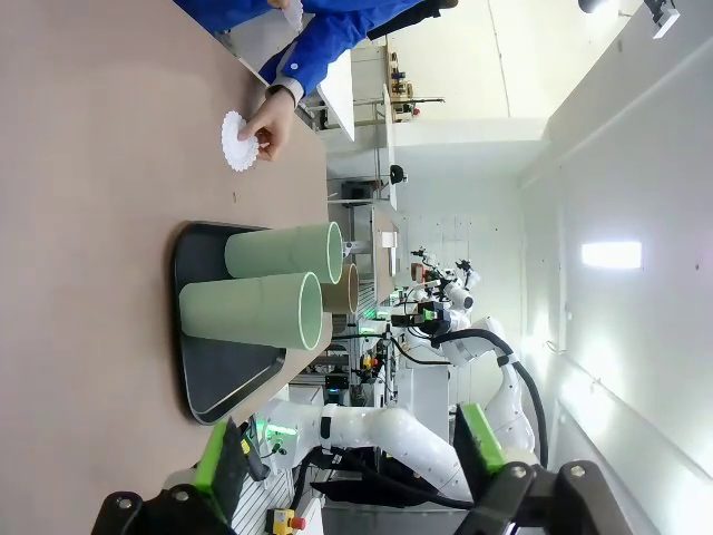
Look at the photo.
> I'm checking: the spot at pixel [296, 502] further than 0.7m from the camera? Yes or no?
Yes.
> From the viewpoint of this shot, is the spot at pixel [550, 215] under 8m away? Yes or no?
Yes.
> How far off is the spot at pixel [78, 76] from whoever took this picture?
0.3m.
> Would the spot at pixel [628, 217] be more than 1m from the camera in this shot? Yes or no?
Yes.
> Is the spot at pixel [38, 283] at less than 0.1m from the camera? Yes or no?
No.
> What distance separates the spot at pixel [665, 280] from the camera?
2.1m.
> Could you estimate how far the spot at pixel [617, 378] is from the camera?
2.7m.
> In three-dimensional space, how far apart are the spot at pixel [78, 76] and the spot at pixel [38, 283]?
0.2m.
